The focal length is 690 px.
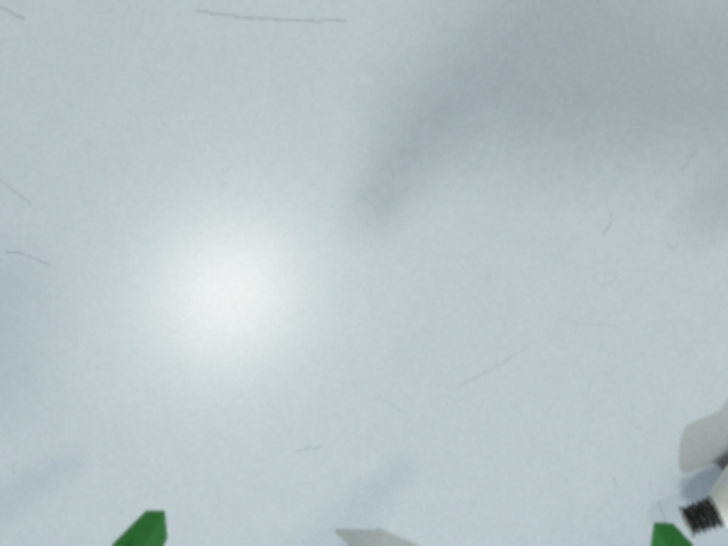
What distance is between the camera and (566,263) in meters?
0.227

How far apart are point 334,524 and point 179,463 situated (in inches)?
2.50

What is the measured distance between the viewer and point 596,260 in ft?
0.740

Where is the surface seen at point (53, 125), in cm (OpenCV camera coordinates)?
(-10.0, -4.8, 22.8)

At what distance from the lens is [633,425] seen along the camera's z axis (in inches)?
9.56

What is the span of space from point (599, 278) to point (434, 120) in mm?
77

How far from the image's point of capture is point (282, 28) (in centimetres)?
21.2

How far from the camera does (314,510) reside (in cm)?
26.5

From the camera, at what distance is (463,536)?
0.263 meters

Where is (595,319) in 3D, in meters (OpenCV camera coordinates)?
(0.080, 0.016, 0.232)

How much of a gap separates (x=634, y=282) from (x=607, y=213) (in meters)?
0.027

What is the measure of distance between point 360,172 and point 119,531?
0.173 metres

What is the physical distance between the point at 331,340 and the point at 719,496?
14.5 cm

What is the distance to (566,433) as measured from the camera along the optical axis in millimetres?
246

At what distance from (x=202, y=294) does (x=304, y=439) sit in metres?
0.065

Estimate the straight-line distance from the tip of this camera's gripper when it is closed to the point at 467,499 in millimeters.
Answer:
127

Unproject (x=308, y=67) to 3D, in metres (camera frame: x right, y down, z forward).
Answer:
(-0.017, -0.064, 0.215)

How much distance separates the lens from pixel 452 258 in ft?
0.754

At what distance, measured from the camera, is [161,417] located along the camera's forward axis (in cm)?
25.8
